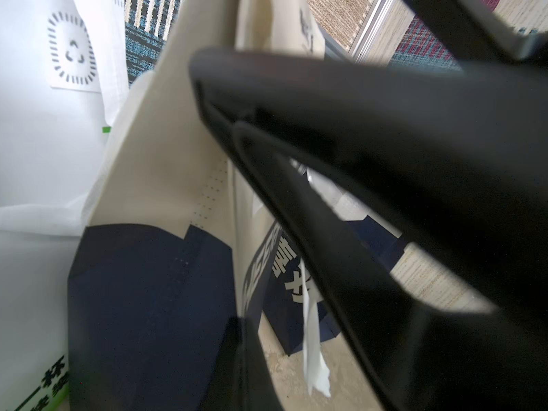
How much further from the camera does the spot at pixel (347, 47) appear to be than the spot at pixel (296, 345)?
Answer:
How much farther the spot at pixel (347, 47) is than the spot at pixel (296, 345) from the camera: 0.294m.
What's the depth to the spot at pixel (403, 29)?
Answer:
The range from the camera to the spot at pixel (403, 29) is 0.587m.
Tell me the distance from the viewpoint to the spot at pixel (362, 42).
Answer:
The spot at pixel (362, 42) lies at roughly 0.596m from the camera.
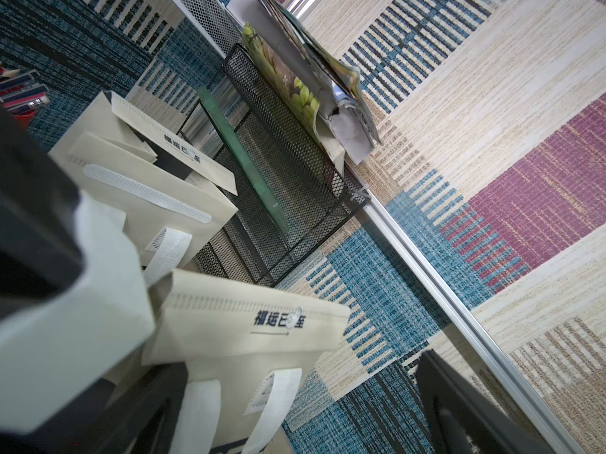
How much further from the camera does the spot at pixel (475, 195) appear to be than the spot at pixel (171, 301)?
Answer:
How much farther the spot at pixel (475, 195) is than the spot at pixel (171, 301) from the camera: 0.349m.
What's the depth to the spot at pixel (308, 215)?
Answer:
The range from the camera to the spot at pixel (308, 215) is 0.531m.
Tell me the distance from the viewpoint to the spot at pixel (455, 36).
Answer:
The spot at pixel (455, 36) lies at roughly 0.445m from the camera.
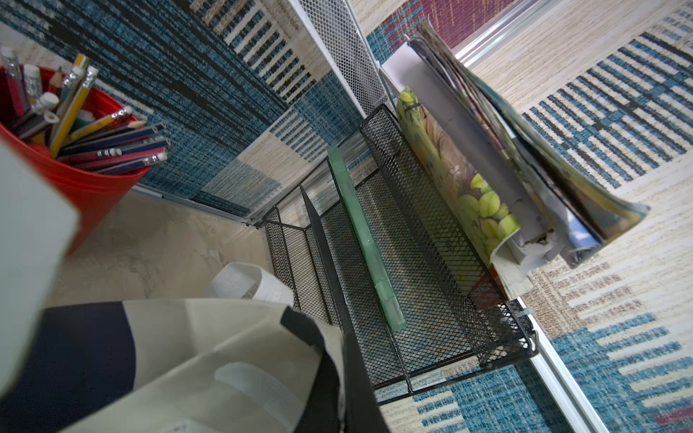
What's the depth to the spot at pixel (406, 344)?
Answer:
The range from the camera to the spot at pixel (406, 344) is 0.398m.
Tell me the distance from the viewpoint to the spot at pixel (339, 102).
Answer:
The spot at pixel (339, 102) lies at roughly 0.461m from the camera.
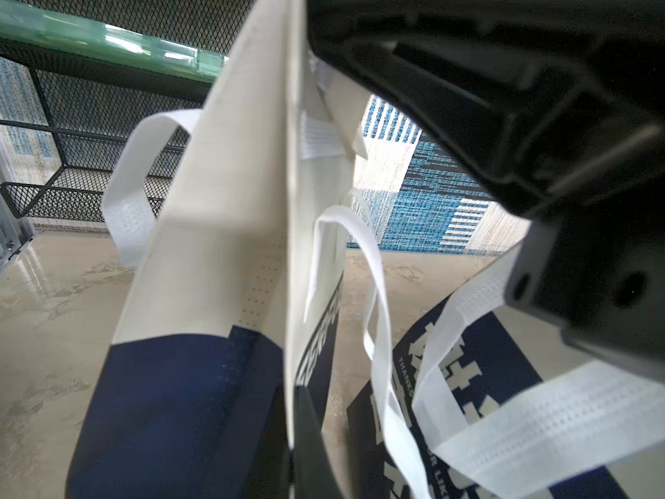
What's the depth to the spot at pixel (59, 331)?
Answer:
The range from the camera to the spot at pixel (59, 331) is 0.278m.
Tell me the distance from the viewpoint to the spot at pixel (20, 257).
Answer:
The spot at pixel (20, 257) lies at roughly 0.338m from the camera.
